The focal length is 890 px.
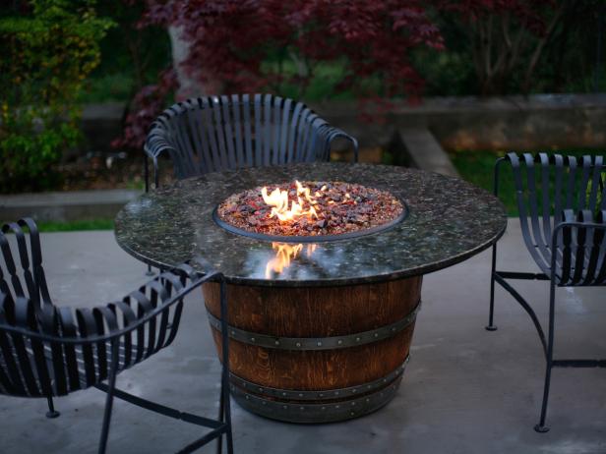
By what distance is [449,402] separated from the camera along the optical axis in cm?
364

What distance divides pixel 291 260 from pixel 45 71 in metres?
4.44

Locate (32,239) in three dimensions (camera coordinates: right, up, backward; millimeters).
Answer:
(-977, -45, -3213)

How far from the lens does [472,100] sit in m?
8.16

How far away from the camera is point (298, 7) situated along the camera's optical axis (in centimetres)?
616

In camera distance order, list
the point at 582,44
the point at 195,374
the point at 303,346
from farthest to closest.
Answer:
the point at 582,44, the point at 195,374, the point at 303,346

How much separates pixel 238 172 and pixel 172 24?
7.72 ft

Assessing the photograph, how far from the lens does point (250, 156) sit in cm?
519

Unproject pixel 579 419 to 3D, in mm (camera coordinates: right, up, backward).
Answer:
(1083, -752, -3473)

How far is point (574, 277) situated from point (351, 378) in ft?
3.13

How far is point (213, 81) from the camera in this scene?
6.86 m

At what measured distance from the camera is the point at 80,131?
7582mm

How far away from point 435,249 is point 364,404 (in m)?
0.75

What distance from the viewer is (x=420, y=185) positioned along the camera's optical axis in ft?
13.1

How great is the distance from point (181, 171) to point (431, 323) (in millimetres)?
1546

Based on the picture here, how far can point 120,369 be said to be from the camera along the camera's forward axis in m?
2.82

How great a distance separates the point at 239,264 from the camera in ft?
9.88

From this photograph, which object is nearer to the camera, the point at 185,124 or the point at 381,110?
the point at 185,124

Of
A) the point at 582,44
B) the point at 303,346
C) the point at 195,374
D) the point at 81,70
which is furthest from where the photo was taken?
the point at 582,44

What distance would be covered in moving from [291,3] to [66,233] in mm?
2222

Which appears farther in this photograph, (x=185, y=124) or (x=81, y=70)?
(x=81, y=70)

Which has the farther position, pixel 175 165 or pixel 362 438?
pixel 175 165

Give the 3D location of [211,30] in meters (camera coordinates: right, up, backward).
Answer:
(-0.67, 1.42, -6.43)
